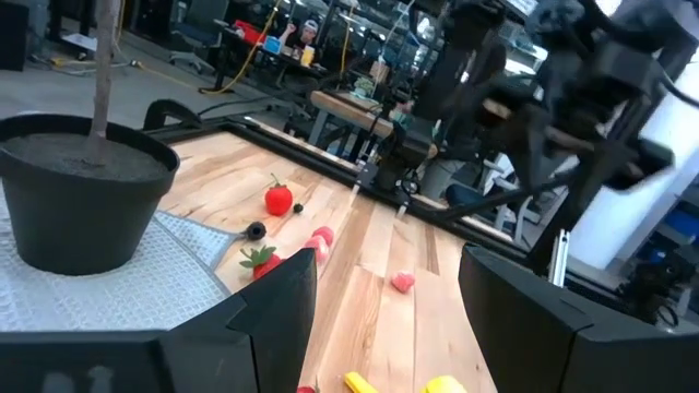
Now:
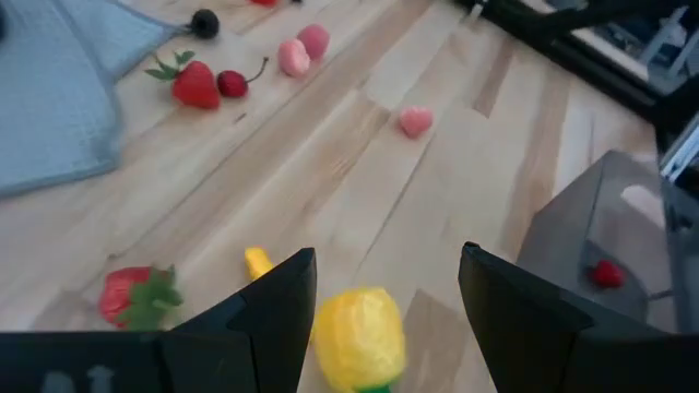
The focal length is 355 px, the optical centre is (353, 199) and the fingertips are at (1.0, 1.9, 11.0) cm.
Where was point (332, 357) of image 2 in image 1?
out of view
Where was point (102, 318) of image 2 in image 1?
out of view
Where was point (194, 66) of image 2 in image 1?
[273, 256]
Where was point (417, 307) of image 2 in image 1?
out of view
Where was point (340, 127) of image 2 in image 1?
[359, 290]
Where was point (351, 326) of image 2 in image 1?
out of view
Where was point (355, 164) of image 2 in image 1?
[378, 314]
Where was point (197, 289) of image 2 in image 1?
out of view
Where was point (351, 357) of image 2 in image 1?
out of view
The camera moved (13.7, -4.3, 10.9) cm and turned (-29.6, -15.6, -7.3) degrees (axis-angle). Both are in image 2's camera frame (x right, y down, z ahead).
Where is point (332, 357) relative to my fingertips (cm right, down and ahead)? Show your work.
Same point in image 1: out of view, so can't triangulate
Depth by eye ≈ 17.7 cm
Right of the camera = (x − centre x) × depth ÷ focal length = (332 − 353) × 17.7 ÷ 355 = -1.0 cm
Down from the camera = (y − centre y) × depth ÷ focal length = (357 − 199) × 17.7 ÷ 355 = 7.9 cm
Offset = (right, down, depth) − fingertips = (-1.0, 7.9, 17.7) − (1.0, 1.9, 11.0) = (-2.0, 6.0, 6.7) cm
Between the fingers? no
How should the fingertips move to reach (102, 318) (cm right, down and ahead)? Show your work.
Same point in image 1: out of view, so can't triangulate
Depth by eye ≈ 18.1 cm
Right of the camera ≈ -13.0 cm
Down from the camera ≈ 6.1 cm
Offset = (right, down, depth) − fingertips = (-13.0, 6.1, 18.1) − (1.0, 1.9, 11.0) = (-14.0, 4.2, 7.1) cm
Between the fingers? no
